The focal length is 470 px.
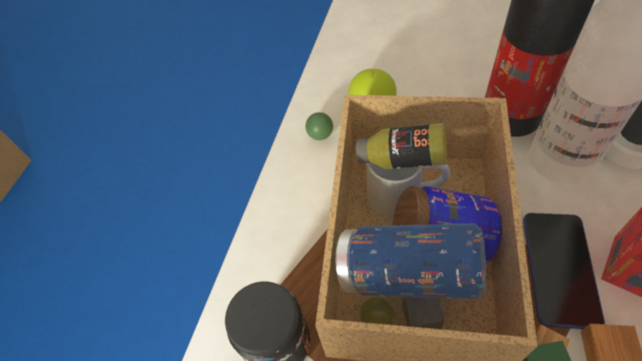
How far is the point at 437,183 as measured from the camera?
2.062 feet

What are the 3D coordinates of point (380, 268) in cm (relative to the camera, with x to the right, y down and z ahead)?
(5.8, 8.6, 46.3)

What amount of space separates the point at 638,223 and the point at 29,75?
2.490 metres

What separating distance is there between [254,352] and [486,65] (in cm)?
59.0

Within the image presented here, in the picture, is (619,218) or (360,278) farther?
(619,218)

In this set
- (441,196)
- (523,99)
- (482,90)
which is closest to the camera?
(441,196)

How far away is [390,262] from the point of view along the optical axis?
1.507 feet

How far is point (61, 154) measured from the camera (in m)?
1.938

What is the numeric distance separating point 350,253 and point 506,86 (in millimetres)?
334

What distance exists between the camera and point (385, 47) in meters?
0.833

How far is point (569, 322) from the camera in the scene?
0.537m

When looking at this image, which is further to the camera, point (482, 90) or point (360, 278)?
point (482, 90)

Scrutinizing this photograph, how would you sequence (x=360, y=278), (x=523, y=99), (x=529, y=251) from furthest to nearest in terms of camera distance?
(x=523, y=99) → (x=529, y=251) → (x=360, y=278)

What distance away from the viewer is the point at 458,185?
657 mm

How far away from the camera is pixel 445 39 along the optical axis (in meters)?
0.829

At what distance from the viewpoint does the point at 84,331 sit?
1.507 meters

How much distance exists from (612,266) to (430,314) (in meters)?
0.220

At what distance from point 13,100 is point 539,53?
2299mm

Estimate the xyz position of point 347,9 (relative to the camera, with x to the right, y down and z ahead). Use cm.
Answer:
(5.1, -32.5, 90.1)

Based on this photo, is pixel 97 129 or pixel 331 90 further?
pixel 97 129

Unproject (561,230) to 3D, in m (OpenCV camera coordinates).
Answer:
(0.305, 0.063, 0.600)

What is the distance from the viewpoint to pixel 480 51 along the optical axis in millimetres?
804

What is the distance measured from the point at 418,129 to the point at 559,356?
0.279m
